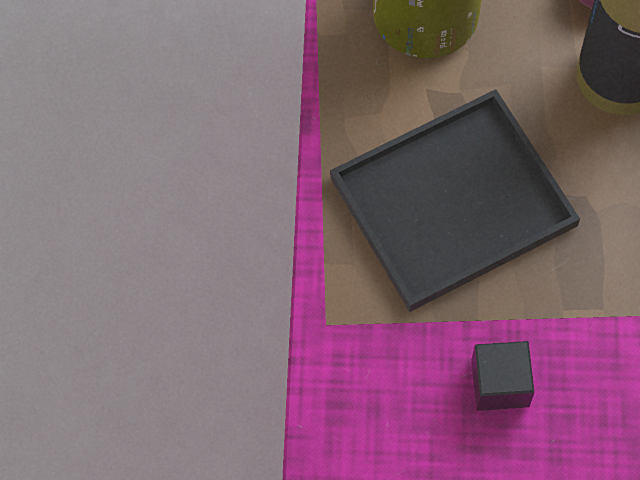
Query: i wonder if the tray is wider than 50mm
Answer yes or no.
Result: yes
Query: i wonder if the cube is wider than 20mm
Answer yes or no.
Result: yes
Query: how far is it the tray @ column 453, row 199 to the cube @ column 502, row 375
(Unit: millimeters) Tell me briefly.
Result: Roughly 123mm in a straight line.
